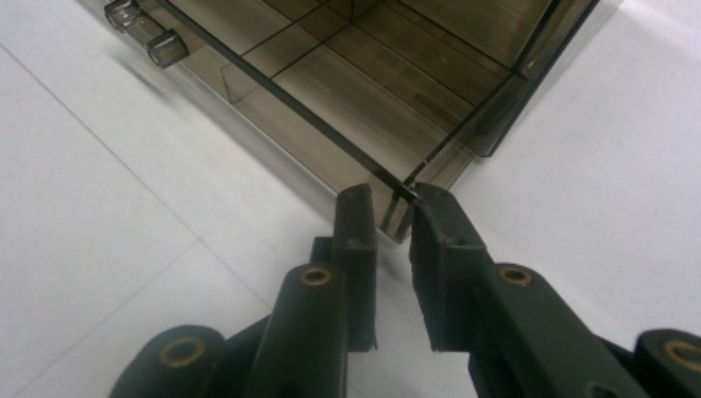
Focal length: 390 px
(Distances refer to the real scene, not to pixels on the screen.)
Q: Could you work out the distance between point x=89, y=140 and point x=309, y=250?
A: 8.9 centimetres
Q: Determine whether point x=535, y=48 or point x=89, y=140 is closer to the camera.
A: point x=535, y=48
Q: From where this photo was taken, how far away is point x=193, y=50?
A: 12.9 centimetres
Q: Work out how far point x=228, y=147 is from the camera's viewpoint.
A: 13.9 centimetres
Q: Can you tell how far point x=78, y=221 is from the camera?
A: 12.2 centimetres
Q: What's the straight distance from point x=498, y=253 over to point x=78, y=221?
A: 13.6 centimetres
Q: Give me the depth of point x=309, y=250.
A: 12.4 centimetres
